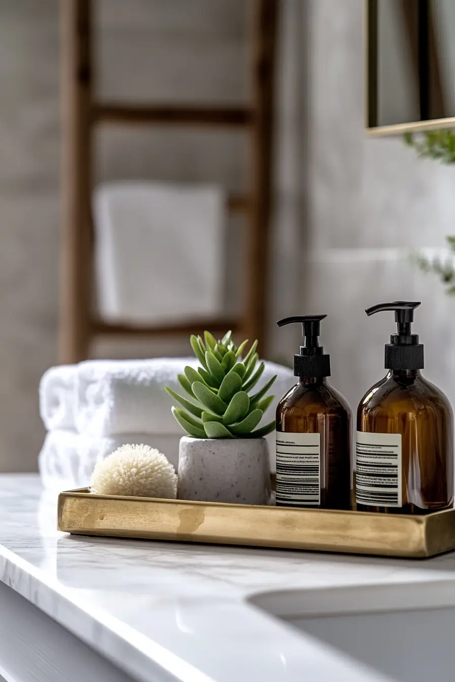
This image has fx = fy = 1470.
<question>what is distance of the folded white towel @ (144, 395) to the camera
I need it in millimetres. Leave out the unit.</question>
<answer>1609</answer>
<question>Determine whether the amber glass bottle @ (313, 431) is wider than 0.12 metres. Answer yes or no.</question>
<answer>no</answer>
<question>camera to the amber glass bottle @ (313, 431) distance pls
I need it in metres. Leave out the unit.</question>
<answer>1.394</answer>
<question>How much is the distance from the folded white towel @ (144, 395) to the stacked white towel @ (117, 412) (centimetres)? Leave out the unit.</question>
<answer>3.6</answer>
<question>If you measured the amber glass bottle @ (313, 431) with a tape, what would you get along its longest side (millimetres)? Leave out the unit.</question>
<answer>182</answer>
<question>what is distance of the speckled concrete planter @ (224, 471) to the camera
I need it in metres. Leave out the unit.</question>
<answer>1.434</answer>
